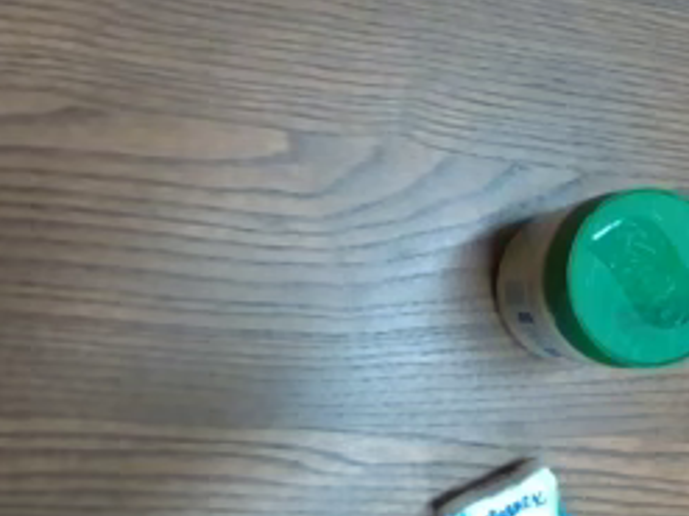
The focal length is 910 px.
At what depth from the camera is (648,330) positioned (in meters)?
0.312

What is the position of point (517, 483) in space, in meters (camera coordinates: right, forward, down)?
(0.071, 0.362, 0.093)

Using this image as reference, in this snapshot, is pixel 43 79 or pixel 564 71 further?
pixel 564 71

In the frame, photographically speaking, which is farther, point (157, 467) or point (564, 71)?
point (564, 71)

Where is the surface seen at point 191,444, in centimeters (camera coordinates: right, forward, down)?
(-6.0, 37.2, 7.5)

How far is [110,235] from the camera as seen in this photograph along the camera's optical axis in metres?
0.375

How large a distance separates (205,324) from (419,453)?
0.341ft

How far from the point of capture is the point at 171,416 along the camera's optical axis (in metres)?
0.372

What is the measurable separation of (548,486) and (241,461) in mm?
126

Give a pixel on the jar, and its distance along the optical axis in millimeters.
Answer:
[623, 283], 311 millimeters

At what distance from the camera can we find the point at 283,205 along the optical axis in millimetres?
384

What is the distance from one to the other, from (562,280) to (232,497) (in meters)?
0.163

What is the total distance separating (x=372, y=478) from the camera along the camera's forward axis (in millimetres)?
380

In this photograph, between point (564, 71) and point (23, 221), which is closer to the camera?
point (23, 221)

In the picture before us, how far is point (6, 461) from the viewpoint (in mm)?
363

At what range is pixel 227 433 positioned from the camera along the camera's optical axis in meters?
0.374

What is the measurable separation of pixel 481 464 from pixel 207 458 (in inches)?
4.52

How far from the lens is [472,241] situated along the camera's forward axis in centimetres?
39.4
